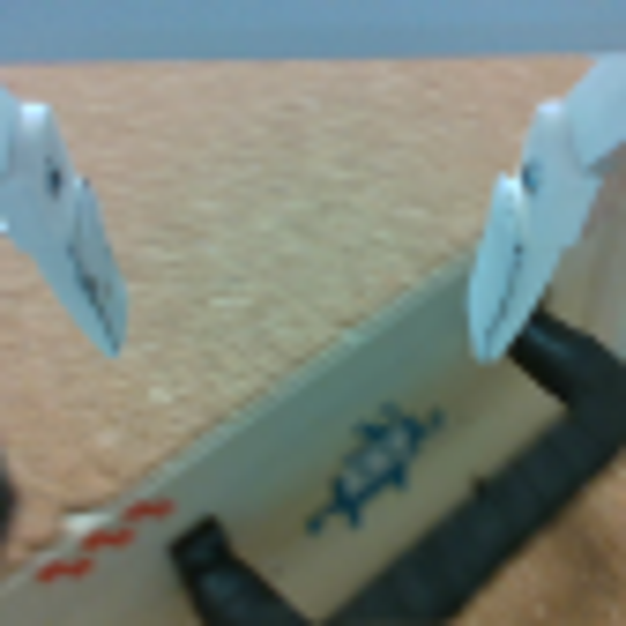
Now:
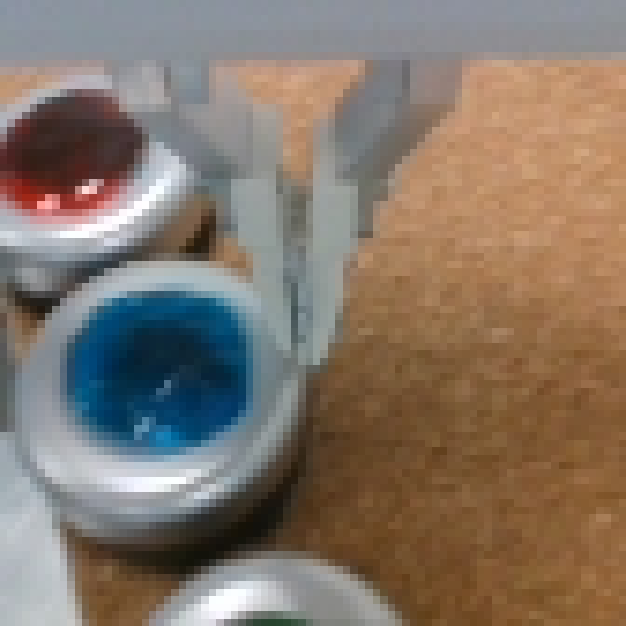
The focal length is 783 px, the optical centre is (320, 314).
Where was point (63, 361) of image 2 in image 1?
out of view
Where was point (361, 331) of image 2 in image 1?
out of view
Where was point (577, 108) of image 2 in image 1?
[113, 140]
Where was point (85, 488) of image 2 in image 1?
out of view
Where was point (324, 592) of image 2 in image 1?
out of view
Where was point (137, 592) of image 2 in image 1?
out of view
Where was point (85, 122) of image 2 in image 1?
out of view
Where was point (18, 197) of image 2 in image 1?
out of view
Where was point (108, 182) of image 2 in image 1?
out of view
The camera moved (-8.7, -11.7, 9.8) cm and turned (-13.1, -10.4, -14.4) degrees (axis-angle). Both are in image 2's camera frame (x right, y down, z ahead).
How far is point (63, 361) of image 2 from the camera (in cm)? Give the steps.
Same point in image 1: out of view, so can't triangulate
Estimated depth ≈ 18.1 cm
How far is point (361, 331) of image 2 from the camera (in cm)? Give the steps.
Same point in image 1: out of view, so can't triangulate
Estimated depth ≈ 23.3 cm
